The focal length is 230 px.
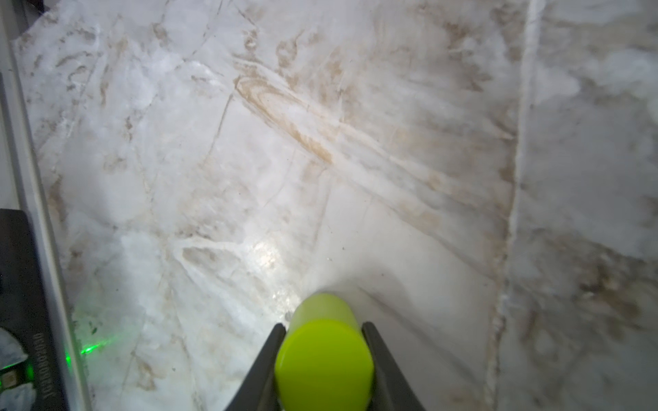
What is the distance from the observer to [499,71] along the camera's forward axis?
0.352 feet

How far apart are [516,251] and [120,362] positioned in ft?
0.682

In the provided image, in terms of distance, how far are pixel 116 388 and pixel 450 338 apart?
0.176m

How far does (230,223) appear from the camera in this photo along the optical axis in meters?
0.126

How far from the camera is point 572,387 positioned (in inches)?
3.39

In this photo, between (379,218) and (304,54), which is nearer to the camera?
(379,218)

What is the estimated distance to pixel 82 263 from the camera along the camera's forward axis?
145 mm

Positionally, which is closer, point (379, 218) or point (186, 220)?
point (379, 218)

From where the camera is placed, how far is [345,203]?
0.374 feet

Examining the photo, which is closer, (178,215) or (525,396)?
(525,396)

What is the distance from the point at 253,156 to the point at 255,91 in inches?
1.46

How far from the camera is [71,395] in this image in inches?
5.17

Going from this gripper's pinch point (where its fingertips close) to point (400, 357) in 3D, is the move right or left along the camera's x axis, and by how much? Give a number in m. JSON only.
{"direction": "right", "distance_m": 0.034}

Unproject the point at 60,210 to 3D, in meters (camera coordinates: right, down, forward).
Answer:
(-0.178, 0.004, 0.155)

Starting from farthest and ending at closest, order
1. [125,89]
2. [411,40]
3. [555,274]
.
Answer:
[125,89]
[411,40]
[555,274]

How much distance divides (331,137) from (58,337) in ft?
0.647

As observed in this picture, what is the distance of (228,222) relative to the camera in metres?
0.126

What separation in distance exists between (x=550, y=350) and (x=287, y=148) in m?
0.140

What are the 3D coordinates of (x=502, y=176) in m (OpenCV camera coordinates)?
(0.078, -0.012, 0.101)

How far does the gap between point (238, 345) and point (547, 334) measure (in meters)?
0.134

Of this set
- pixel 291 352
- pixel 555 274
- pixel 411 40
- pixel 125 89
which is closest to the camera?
pixel 291 352

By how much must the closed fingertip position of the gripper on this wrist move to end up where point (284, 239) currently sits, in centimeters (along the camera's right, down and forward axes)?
(-1.9, -3.3, 2.4)

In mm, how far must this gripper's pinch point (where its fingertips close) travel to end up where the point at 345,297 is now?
20

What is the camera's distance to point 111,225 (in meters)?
0.144

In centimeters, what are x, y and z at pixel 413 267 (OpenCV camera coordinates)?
(4.0, 2.7, 10.4)

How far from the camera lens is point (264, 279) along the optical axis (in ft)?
0.384

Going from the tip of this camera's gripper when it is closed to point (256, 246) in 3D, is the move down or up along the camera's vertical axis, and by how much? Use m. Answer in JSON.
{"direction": "up", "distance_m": 0.030}
